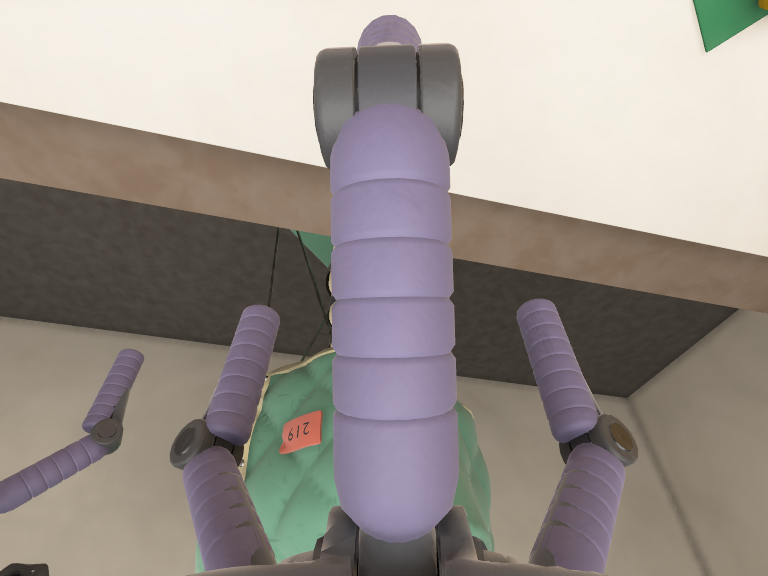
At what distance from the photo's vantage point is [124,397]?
226 millimetres

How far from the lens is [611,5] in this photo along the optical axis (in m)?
0.298

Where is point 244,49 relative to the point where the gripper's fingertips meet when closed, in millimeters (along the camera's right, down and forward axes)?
(-111, -172, 187)

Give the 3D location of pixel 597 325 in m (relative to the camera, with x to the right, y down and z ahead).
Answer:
(0.892, 0.157, 1.729)

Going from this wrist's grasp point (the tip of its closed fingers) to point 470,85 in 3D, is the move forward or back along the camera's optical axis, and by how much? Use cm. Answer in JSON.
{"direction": "forward", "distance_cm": 20.5}

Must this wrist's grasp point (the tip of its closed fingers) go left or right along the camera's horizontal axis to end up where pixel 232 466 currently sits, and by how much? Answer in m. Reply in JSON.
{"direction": "left", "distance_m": 0.044}

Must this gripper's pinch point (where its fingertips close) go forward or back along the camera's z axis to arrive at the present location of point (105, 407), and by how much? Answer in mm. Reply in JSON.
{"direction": "forward", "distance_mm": 84}

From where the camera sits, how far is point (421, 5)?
298 millimetres

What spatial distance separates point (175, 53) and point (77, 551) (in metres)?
1.539

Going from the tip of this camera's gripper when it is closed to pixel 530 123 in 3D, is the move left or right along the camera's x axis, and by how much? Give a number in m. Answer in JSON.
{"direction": "right", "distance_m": 0.124}

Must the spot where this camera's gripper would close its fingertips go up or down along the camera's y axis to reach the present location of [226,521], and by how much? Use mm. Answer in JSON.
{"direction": "down", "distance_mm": 65}

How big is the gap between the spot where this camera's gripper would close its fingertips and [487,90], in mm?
269

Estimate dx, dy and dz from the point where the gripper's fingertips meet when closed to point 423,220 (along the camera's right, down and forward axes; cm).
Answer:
(0.0, 0.5, -9.1)

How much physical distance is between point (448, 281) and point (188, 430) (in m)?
0.106

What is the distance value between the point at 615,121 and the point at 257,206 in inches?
14.62

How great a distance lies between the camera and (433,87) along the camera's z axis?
1.71 inches

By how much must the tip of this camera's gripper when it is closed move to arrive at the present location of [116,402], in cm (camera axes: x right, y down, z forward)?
(-14.7, 7.3, 8.9)

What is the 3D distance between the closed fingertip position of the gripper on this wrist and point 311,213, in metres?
0.373

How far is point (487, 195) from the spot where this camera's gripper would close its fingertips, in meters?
0.307

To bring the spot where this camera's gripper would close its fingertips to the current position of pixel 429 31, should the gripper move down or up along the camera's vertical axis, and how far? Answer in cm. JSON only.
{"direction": "up", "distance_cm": 18.0}
